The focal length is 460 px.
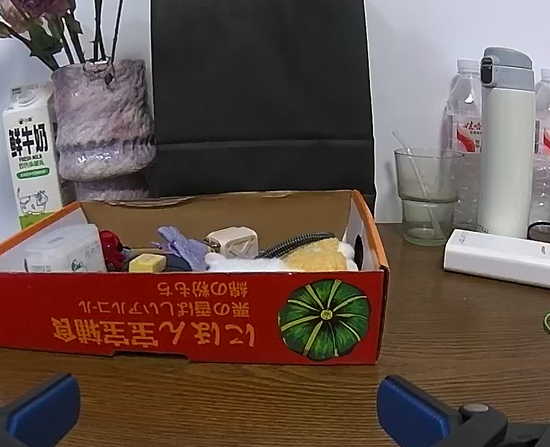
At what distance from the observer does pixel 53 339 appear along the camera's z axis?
0.316 metres

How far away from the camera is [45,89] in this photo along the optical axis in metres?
0.568

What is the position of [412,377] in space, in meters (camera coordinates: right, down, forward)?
(0.094, 0.101, 0.286)

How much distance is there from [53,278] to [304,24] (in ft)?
1.239

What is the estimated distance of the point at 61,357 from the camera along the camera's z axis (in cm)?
31.7

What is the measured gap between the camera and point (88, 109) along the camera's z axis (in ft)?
1.683

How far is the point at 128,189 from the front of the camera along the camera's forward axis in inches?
22.42

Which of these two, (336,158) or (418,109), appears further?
(418,109)

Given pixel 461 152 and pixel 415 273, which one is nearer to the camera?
pixel 415 273

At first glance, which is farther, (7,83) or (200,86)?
(7,83)

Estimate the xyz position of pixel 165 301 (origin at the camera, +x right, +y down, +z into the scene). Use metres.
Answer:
(-0.073, 0.051, 0.294)

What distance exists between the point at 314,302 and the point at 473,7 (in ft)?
1.676

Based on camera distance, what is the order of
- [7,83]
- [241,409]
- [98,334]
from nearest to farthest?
[241,409] → [98,334] → [7,83]

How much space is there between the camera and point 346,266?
0.329 meters

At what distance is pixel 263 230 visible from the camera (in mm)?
517

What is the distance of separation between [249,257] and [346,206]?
12.4 centimetres

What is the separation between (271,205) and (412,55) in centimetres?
29.7

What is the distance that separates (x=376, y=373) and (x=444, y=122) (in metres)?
0.427

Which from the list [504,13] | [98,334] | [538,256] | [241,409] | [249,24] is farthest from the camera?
[504,13]

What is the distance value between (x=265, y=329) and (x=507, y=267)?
10.65 inches

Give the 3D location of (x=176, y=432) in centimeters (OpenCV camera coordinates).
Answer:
(-5.6, 12.1, 24.1)

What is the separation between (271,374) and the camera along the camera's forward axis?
297 millimetres

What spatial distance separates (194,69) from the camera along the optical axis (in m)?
0.511
